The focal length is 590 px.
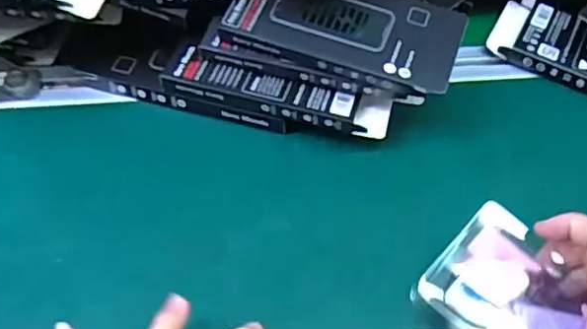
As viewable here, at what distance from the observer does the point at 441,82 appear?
374mm

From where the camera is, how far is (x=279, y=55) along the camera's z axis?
1.305 ft

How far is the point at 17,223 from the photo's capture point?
1.186ft

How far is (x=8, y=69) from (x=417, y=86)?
27.9 centimetres

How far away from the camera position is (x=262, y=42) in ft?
1.30

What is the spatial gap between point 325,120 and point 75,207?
0.536 ft

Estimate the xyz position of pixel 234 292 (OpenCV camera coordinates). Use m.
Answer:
(-0.034, 0.073, 0.343)

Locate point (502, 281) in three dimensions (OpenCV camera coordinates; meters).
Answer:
(0.118, 0.066, 0.325)

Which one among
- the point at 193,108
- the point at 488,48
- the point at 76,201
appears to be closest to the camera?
the point at 76,201

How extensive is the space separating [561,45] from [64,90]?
1.253 ft

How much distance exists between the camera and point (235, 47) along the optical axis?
0.41m

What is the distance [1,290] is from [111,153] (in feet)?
0.35

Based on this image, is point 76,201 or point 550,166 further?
point 550,166

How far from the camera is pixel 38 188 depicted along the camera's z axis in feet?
1.24

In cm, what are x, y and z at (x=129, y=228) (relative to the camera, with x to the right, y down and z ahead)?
(-9.7, 3.8, 36.5)

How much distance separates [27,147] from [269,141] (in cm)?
15.5

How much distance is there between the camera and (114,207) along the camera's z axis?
0.37 meters

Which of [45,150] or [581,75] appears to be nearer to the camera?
[45,150]

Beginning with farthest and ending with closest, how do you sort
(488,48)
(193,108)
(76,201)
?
(488,48)
(193,108)
(76,201)

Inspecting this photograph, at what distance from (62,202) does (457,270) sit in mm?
238

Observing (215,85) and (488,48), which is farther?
(488,48)

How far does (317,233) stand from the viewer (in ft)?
1.22

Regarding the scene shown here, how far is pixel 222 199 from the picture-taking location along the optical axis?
382 mm
